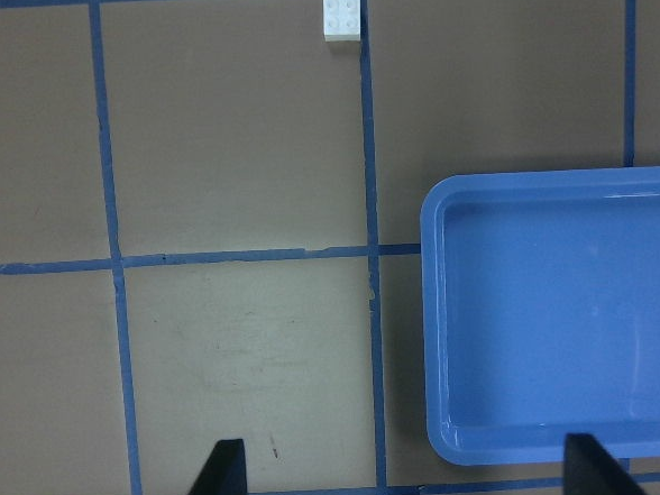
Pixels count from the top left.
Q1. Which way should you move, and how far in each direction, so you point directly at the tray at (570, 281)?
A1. 18.4 centimeters to the right; 0.1 centimeters up

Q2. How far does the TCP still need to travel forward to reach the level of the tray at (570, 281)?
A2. about 33.6 centimeters

